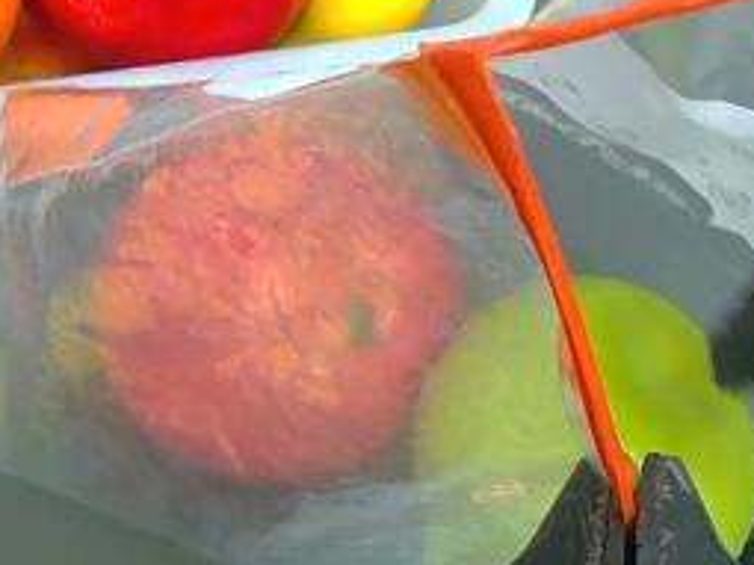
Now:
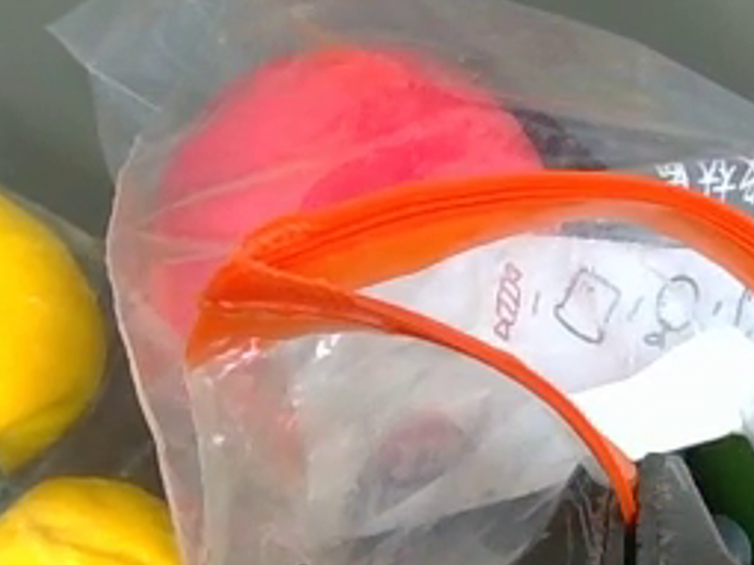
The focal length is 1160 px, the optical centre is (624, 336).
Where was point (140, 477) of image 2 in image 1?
out of view
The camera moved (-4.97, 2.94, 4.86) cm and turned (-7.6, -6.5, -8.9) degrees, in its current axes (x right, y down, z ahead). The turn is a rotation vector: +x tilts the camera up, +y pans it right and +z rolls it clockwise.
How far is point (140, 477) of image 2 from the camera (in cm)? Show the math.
In image 1: out of view, so can't triangulate
Depth by eye ≈ 28.0 cm
